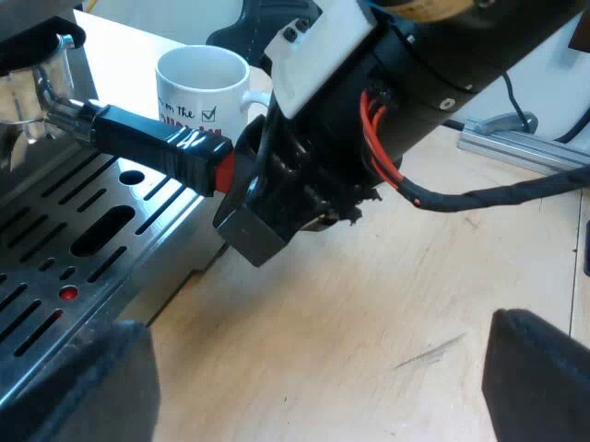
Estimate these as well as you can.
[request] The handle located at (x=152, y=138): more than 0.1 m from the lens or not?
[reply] Yes
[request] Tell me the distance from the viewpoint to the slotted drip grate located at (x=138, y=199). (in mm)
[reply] 407 mm
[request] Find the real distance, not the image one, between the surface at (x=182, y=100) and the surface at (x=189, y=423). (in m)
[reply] 0.256 m
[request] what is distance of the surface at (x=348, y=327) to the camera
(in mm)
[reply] 417 mm
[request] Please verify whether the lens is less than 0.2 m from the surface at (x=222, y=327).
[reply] No
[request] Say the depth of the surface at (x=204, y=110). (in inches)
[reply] 18.5 in
